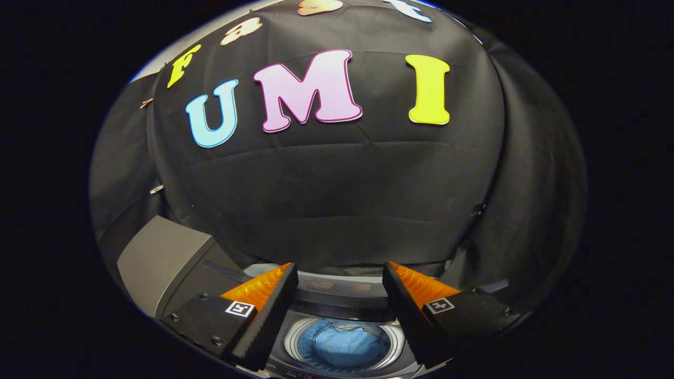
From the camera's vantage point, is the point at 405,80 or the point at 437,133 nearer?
the point at 405,80

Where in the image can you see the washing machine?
[342,310]

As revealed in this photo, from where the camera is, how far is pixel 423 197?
0.61 m

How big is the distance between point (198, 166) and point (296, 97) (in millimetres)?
612

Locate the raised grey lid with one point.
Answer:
(163, 263)

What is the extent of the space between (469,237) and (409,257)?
0.35 metres

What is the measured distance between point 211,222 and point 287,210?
0.57 meters

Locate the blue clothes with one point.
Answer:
(345,345)

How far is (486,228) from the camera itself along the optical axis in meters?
0.56

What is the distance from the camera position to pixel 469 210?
624 mm

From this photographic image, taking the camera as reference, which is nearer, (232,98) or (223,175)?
(232,98)

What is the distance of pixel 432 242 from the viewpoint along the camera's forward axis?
74.1 centimetres

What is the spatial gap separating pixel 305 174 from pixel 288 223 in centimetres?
29.0

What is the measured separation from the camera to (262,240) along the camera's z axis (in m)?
0.84

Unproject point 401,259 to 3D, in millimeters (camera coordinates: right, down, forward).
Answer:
(323, 385, 825)

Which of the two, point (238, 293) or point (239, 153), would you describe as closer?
point (238, 293)

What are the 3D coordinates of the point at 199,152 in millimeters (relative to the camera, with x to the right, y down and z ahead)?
(-667, -237, 583)

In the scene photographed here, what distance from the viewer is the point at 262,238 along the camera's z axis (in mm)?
831

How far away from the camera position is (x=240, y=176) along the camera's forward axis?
25.26 inches

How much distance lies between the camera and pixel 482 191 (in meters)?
0.56
